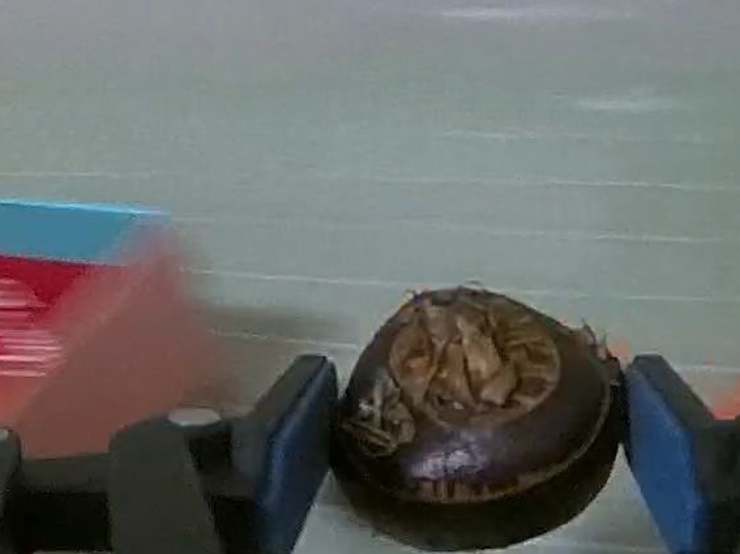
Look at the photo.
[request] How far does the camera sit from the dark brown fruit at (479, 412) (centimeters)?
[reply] around 11.6 centimeters
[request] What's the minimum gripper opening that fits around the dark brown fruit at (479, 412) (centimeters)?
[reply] around 3.6 centimeters
